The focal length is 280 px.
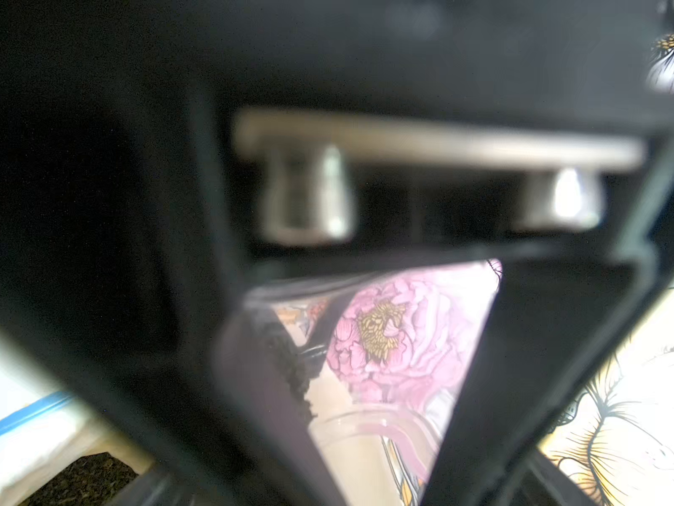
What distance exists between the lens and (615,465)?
27.5 cm

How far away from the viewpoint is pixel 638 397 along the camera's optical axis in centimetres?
28.1

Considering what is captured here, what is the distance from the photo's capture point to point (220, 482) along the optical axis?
47 mm

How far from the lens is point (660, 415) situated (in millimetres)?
269

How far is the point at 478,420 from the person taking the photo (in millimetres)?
60

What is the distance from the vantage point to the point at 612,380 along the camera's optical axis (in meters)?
0.294

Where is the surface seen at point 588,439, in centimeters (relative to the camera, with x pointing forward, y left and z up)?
(29.1, -27.9, -19.1)

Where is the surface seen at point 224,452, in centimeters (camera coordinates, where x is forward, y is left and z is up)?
(4.6, 1.8, -3.0)

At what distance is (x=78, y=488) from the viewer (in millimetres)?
271

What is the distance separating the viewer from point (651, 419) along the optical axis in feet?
0.889

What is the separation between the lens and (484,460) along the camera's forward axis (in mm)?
59

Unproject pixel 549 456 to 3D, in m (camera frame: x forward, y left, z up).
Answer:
(0.300, -0.242, -0.215)
